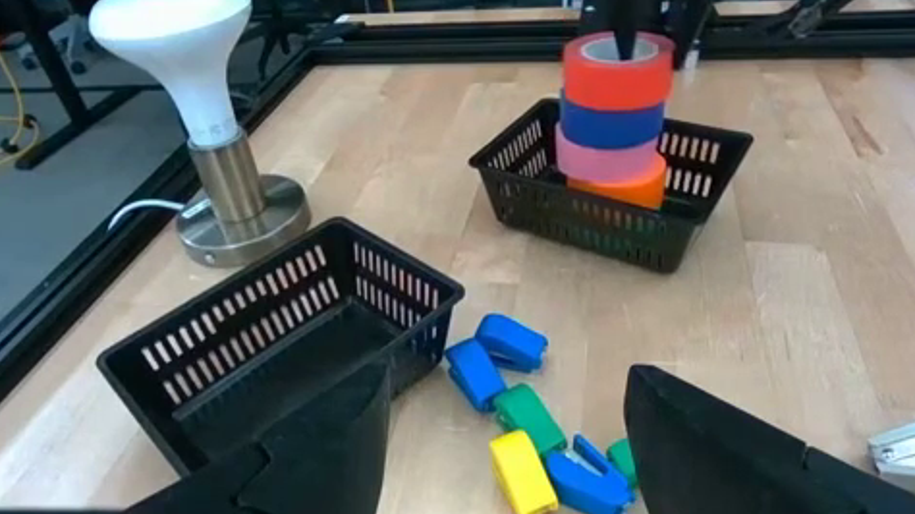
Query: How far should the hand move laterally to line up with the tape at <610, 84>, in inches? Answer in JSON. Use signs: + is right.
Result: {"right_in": 3}
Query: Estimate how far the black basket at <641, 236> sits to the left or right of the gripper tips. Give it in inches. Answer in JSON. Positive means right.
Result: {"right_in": 4}
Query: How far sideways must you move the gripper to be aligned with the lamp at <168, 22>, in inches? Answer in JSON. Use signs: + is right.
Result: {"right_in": -7}
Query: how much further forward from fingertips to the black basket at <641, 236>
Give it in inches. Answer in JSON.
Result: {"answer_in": 11}
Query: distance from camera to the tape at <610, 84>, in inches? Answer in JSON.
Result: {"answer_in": 14}
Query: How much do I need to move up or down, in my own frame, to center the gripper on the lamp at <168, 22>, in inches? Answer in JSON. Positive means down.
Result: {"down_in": -3}
